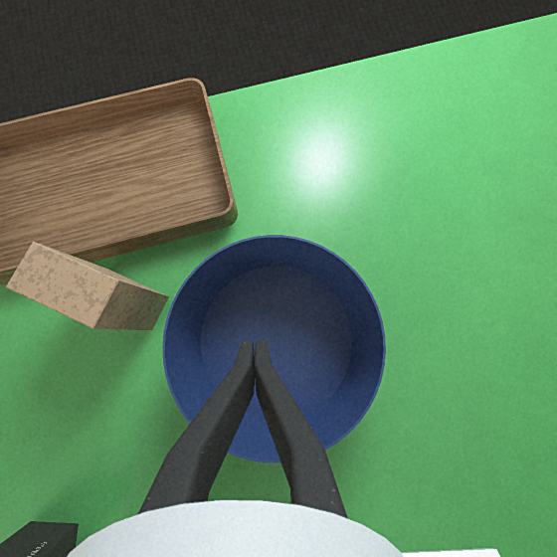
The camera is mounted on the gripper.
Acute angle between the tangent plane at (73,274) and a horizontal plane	0°
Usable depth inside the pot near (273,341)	7 centimetres
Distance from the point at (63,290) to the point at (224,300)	13 centimetres
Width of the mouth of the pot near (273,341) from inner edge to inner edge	15 centimetres
